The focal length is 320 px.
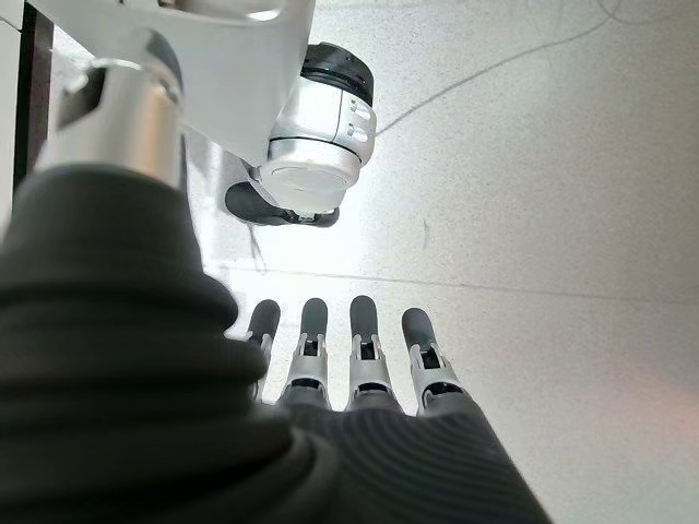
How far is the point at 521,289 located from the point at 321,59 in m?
0.451

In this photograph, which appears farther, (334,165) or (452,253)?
(452,253)

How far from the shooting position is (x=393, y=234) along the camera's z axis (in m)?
0.481

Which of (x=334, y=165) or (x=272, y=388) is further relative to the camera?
(x=272, y=388)

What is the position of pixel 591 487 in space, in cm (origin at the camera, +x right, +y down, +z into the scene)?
(45.1, 37.2, 53.0)

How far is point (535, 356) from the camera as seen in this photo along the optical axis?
505 millimetres

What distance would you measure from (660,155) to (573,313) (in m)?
0.269

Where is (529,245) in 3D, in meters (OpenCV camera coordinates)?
(0.312, -0.030, 0.487)

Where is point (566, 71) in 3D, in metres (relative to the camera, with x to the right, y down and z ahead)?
(0.353, -0.279, 0.463)

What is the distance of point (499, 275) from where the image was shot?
49.1 cm

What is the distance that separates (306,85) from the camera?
0.200 meters

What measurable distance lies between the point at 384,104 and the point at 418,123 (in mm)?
56

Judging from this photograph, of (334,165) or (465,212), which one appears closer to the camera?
(334,165)

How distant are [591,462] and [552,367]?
18.5 centimetres

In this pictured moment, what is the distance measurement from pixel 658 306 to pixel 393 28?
0.581m

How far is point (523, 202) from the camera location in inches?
18.92

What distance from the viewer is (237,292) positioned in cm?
48.1

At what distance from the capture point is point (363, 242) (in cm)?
48.1

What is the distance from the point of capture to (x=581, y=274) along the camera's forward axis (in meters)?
0.493

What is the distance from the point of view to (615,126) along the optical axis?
0.471 m

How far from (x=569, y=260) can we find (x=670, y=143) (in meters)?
0.231
